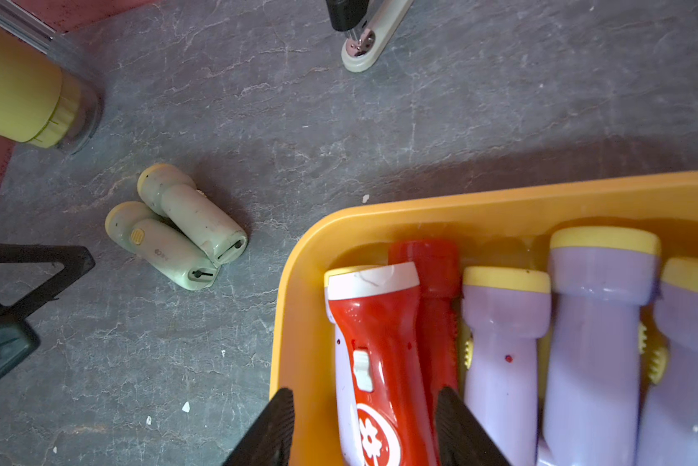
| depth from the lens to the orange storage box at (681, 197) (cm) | 12.0 |
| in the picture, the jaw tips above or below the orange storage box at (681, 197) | below |
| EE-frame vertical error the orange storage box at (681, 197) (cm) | up 5.2 |
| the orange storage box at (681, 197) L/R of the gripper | right |
